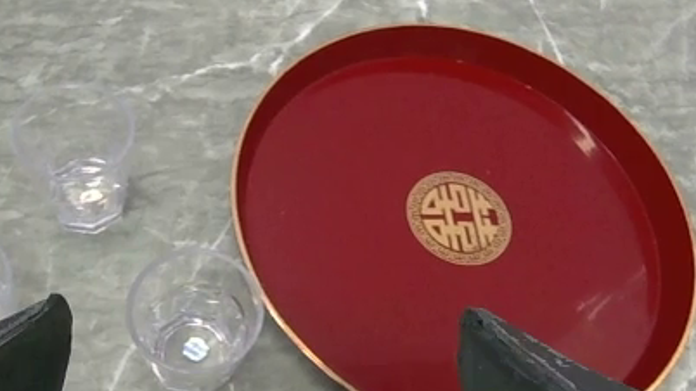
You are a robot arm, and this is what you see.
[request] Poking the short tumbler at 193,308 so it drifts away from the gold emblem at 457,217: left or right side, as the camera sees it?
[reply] right
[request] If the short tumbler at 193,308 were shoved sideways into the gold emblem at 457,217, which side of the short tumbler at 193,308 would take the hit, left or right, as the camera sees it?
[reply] right
